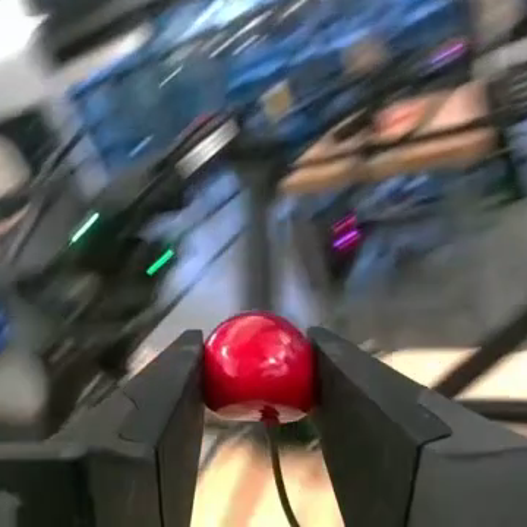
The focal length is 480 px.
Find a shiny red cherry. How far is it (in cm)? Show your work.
Pixel: (258, 365)
Edge pixels: (258, 312), (258, 419)
Span in the image = 419 - 312 = 107 px
Actual span ~ 2.0 cm
Depth = focal length * actual span / span in the image = 480 * 2.0 / 107 = 9.0 cm
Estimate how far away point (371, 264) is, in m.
2.362
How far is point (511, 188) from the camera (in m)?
2.339
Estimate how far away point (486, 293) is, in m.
1.951
